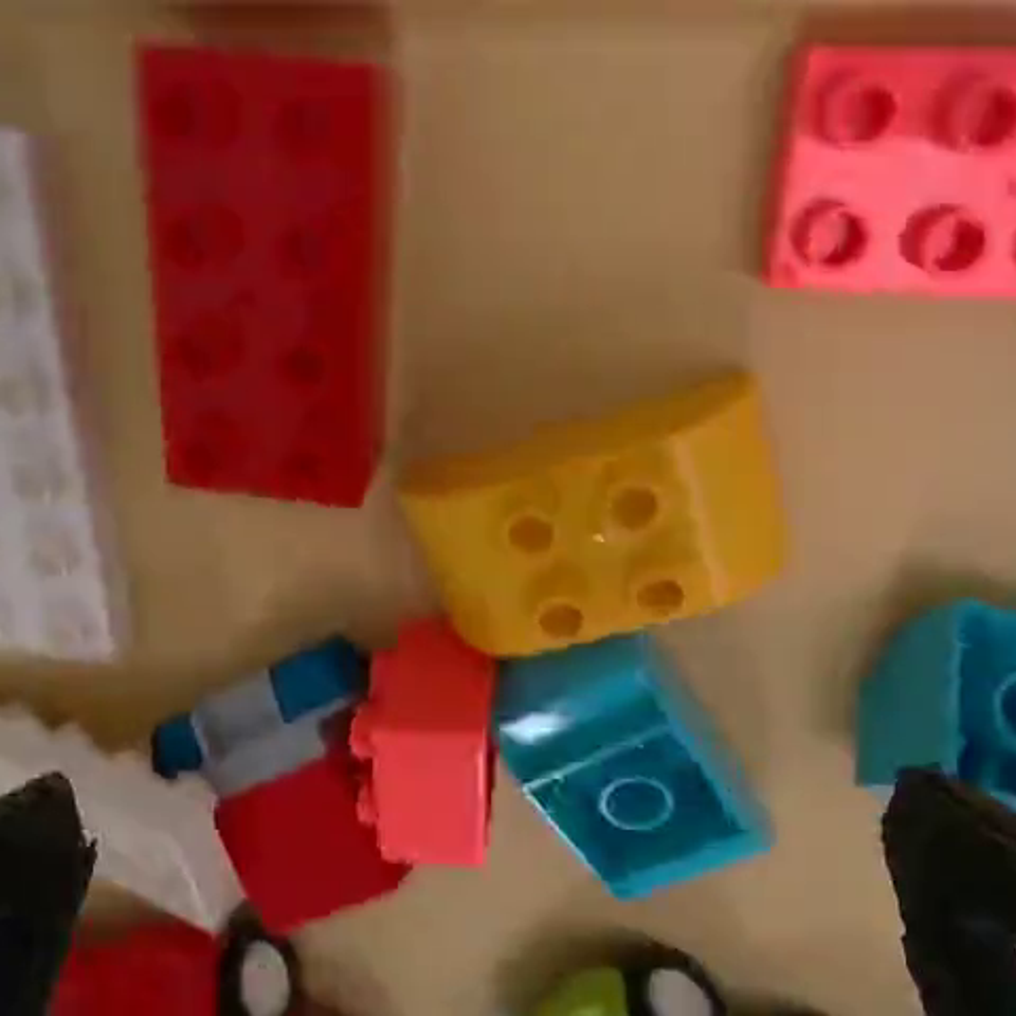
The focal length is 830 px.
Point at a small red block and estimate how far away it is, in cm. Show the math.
Pixel: (428, 765)
Edge pixels: (418, 865), (424, 620)
Apparent size = sqrt((424 - 418)^2 + (865 - 620)^2) = 245 px
True size: about 4.5 cm
Depth = focal length * true size / apparent size = 830 * 4.5 / 245 = 15.2 cm
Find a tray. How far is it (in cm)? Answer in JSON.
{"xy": [572, 172], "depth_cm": 12.9}
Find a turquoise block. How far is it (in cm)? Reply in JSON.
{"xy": [604, 686], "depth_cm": 14.6}
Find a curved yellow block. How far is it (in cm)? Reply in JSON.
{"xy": [614, 519], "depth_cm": 13.3}
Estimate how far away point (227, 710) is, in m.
0.164
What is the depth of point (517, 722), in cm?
14.9
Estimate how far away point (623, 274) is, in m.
0.135
